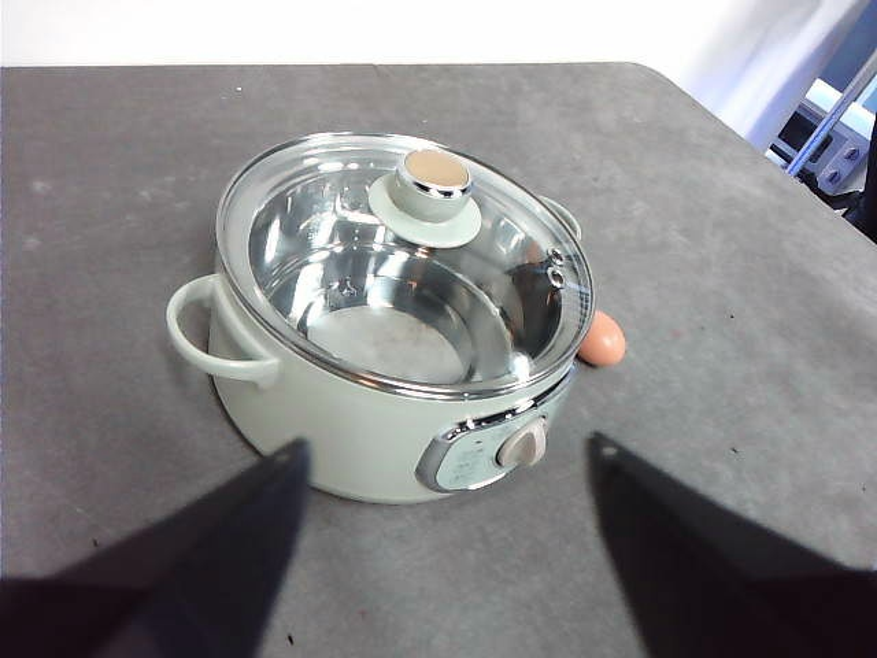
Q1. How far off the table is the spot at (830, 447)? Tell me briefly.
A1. Relative to the table, the height of the spot at (830, 447) is 0 millimetres.

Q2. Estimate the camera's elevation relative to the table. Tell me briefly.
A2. The camera is 383 millimetres above the table.

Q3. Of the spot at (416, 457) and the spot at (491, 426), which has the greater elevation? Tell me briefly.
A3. The one that's higher is the spot at (491, 426).

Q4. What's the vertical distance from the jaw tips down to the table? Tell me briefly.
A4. To bring its tips level with the table, the hand must descend 271 millimetres.

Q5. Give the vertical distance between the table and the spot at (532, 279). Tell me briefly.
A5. Relative to the table, the height of the spot at (532, 279) is 104 millimetres.

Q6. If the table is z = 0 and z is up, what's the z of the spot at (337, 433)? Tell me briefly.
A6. The spot at (337, 433) is 89 millimetres above the table.

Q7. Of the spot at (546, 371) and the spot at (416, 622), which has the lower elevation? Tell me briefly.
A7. Of the spot at (546, 371) and the spot at (416, 622), the spot at (416, 622) is lower.

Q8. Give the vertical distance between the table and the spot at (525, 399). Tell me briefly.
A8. The spot at (525, 399) is 121 millimetres above the table.

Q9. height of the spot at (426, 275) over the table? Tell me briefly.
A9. Relative to the table, the height of the spot at (426, 275) is 59 millimetres.

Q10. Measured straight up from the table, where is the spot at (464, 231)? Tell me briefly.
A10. Measured up from the table, the spot at (464, 231) is at 169 millimetres.

